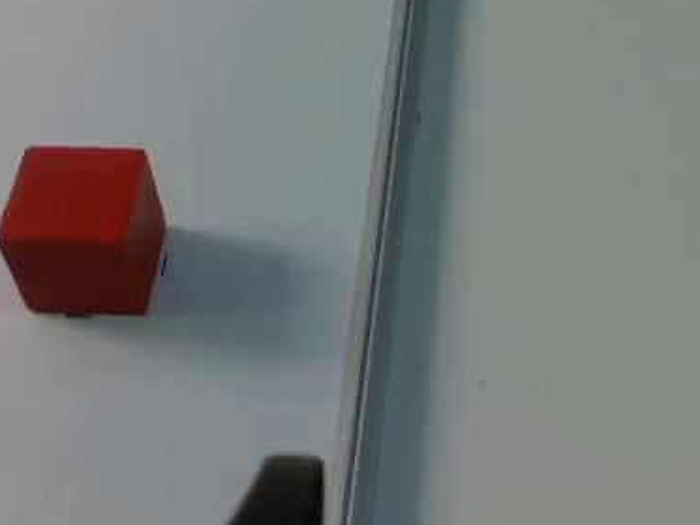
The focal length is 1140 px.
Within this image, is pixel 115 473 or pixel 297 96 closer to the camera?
pixel 115 473

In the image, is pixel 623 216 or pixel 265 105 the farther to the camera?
pixel 265 105

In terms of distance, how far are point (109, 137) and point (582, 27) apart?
242 millimetres

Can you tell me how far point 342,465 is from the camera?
0.427 metres

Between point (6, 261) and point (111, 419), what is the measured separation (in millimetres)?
75

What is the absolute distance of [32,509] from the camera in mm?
426

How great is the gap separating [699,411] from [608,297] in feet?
0.201

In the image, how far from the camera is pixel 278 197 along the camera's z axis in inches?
20.20

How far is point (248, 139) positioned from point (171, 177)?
0.134ft

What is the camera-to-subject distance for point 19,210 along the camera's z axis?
1.472 feet

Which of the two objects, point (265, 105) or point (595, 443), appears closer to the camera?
point (595, 443)

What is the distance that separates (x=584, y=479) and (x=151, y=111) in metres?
0.275

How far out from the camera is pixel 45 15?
24.04 inches

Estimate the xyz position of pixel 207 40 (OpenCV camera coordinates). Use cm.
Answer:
(-7.3, -11.5, 58.7)

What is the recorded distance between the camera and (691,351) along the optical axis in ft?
1.470

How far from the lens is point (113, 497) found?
16.76 inches

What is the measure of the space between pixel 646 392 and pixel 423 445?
8.8 centimetres

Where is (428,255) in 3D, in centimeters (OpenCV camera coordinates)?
(3.4, -0.3, 49.1)

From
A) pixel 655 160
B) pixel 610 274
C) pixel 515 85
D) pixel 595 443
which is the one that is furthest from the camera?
pixel 515 85

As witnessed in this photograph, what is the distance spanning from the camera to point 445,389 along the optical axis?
44.8 centimetres

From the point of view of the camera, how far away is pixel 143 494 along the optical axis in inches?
16.77

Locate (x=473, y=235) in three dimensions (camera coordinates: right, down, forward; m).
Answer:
(0.054, -0.012, 0.496)

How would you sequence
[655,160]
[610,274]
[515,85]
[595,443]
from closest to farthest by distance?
[595,443], [610,274], [655,160], [515,85]
